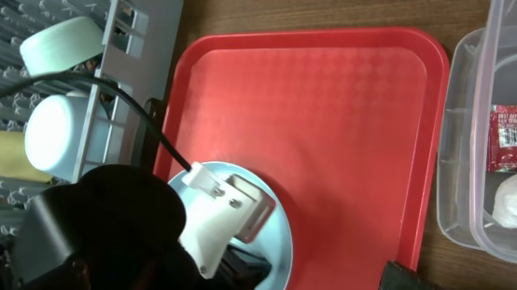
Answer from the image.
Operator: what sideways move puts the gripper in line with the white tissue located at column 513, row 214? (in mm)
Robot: To line the gripper up with the white tissue located at column 513, row 214, it needs to move 202 millimetres right.
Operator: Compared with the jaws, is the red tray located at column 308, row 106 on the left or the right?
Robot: The red tray located at column 308, row 106 lies to the gripper's right.
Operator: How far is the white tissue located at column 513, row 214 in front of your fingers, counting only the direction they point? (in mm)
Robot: Ignoring sideways offset, the white tissue located at column 513, row 214 is ahead of the fingertips along the gripper's axis by 112 millimetres.
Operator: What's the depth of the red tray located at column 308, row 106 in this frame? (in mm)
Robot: From the viewpoint of this photo, the red tray located at column 308, row 106 is 326 millimetres away.
